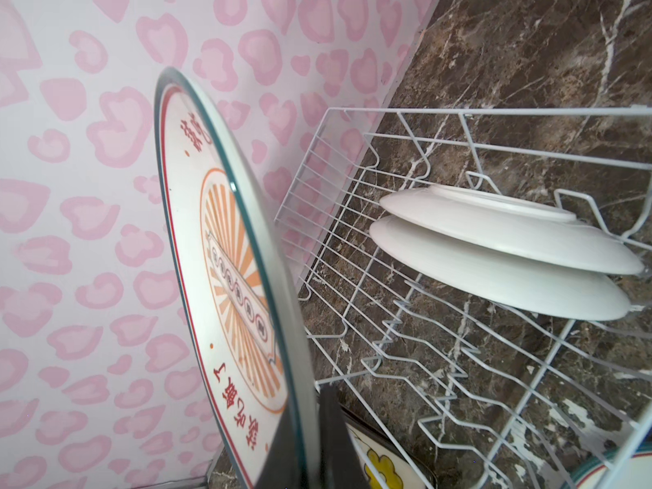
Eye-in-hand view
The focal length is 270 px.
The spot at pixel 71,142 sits 0.333 m from the camera.
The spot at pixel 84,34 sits 0.313 m from the camera.
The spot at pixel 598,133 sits 0.309 m from the camera.
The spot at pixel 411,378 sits 0.360 m from the camera.
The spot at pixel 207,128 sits 0.072 m from the camera.
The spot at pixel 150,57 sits 0.353 m from the camera.
